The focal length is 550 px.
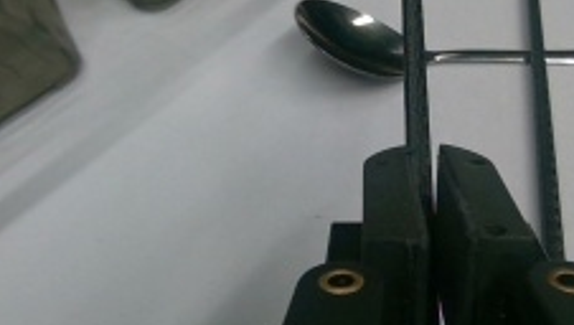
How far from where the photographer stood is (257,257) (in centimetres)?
16.2

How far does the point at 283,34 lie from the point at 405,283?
0.153 meters

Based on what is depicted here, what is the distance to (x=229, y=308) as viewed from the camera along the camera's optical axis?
0.154 metres

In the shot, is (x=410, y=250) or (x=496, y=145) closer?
(x=410, y=250)

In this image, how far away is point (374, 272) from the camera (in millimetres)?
73

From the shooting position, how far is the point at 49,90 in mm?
199

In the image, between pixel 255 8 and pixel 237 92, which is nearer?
pixel 237 92

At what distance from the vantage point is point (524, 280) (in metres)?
0.068

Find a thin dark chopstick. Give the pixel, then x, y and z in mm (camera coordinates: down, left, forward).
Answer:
[412,6], at (-42, -34, 144)

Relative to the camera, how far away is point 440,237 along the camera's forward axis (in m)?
0.092

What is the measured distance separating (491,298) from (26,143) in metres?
0.160

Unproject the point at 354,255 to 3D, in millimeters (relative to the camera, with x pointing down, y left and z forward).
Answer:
(14, -10, 83)

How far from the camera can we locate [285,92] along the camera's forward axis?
0.197 meters

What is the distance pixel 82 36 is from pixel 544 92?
6.70 inches

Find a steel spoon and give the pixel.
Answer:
(356, 41)

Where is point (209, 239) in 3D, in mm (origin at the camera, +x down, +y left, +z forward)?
(22, 22, 166)

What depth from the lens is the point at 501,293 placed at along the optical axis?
7.3 centimetres

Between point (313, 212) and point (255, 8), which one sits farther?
point (255, 8)
